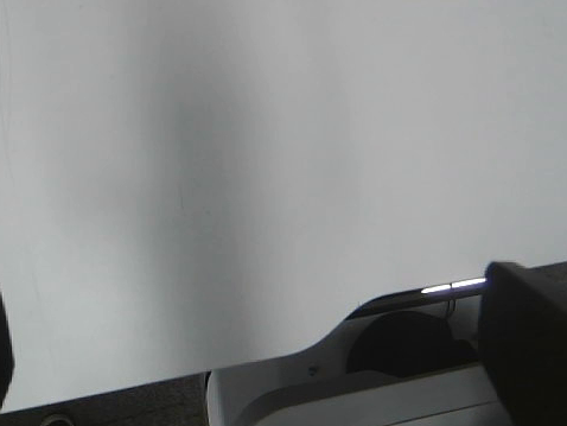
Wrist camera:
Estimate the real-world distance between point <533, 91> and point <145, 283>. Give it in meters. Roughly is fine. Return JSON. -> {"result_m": 0.26}
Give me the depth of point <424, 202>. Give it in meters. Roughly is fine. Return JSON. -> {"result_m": 0.37}
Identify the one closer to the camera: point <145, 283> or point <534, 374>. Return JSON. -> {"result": "point <534, 374>"}
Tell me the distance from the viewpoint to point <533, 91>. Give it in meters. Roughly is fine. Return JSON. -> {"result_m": 0.37}
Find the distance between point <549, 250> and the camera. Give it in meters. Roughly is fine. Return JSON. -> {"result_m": 0.39}
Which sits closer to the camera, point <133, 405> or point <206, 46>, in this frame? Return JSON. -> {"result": "point <206, 46>"}
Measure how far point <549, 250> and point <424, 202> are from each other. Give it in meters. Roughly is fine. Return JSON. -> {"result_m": 0.09}
